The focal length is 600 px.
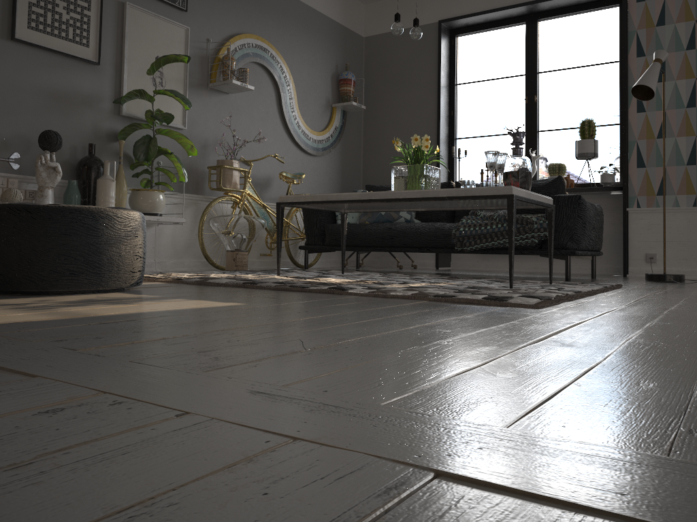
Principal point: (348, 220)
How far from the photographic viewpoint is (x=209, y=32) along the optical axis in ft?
16.1

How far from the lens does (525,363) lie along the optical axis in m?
1.05

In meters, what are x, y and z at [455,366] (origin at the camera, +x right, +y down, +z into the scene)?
(0.18, 0.24, 1.00)

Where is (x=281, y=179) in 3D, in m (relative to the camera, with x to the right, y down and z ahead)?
(-0.59, -0.36, 5.33)

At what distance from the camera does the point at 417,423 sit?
67cm

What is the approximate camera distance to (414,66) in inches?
257

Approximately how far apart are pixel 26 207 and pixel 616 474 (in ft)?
7.27

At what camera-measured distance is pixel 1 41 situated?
3.52m

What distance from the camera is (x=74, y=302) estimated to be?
1.99m

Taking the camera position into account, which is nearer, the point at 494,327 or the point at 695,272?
the point at 494,327

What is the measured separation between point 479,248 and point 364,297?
75.2 inches

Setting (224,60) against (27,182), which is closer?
(27,182)

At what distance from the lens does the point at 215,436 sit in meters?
0.61

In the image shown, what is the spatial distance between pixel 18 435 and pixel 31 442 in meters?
0.03

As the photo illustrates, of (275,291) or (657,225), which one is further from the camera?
(657,225)

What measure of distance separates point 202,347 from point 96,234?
135 centimetres

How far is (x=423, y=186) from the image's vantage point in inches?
134

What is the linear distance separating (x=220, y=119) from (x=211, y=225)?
1.02 meters

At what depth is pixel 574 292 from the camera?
8.69 feet

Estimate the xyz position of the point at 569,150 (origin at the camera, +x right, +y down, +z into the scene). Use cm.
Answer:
(1306, -411, 3561)

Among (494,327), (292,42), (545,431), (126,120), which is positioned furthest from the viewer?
(292,42)

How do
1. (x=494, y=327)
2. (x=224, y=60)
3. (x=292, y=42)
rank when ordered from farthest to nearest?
1. (x=292, y=42)
2. (x=224, y=60)
3. (x=494, y=327)

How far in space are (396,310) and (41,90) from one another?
9.62 ft
